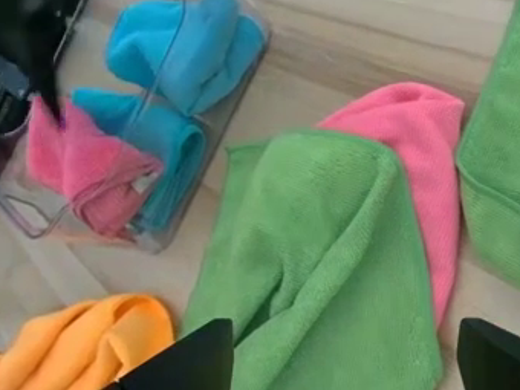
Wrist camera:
[INFO] approach-axis distance from fingertips to the pink towel at (84, 162): 274 millimeters
[INFO] approach-axis distance from fingertips to the green towel at (315, 277): 184 millimeters
[INFO] approach-axis distance from fingertips to the blue towel at (216, 45): 315 millimeters
[INFO] the blue towel at (216, 45) vertical misalignment, end effector frame: 71 millimeters up
